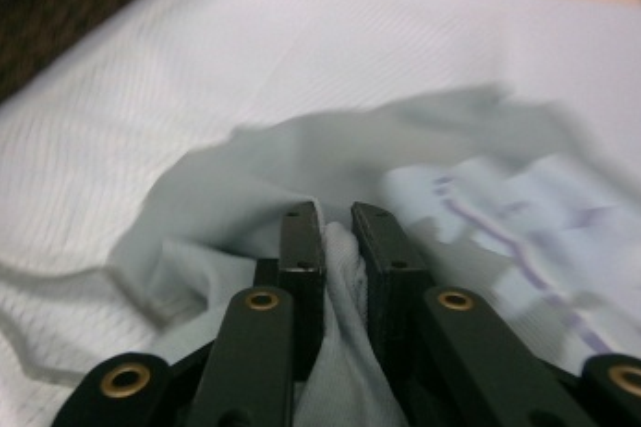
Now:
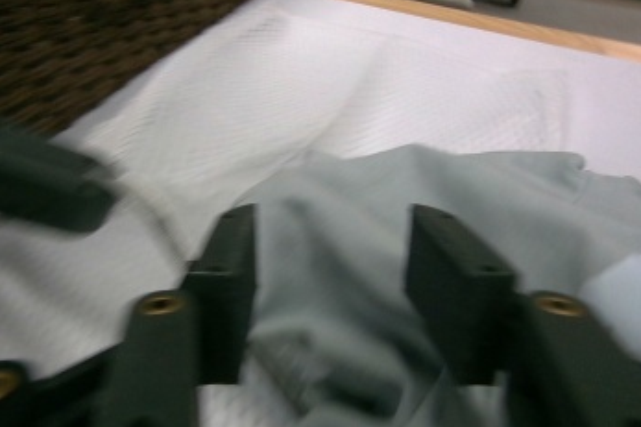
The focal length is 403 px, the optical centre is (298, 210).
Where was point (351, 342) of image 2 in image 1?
hidden
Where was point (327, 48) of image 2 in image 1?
[262, 8]
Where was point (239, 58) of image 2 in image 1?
[171, 25]
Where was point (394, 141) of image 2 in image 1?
[329, 94]
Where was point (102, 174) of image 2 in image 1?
moved
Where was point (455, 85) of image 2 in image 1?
[391, 34]
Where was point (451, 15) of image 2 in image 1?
out of view
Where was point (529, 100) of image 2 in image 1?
[464, 43]
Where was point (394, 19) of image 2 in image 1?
out of view
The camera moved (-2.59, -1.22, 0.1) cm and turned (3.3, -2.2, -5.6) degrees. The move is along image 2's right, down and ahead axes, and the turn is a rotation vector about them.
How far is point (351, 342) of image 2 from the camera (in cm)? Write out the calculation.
In image 1: hidden, so can't triangulate
Estimated depth ≈ 15.2 cm
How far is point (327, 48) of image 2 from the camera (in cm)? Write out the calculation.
In image 1: (262, 8)
Lens distortion: small
With the camera's turn undone = (262, 8) rotated by (-3.3, 2.2, 5.6) degrees = (296, 35)
Parallax in x = 296 − 327 = -31 px
Pixels from centre = 296 − 298 = -2 px
Depth = (focal length × move right − pixels from centre × move ahead) ÷ parallax = (403 × (-2.59) − (-2) × 0.1) ÷ (-31) = (-1043.77 − (-0.2)) ÷ (-31) = -1043.57 ÷ (-31) = 33.7 cm
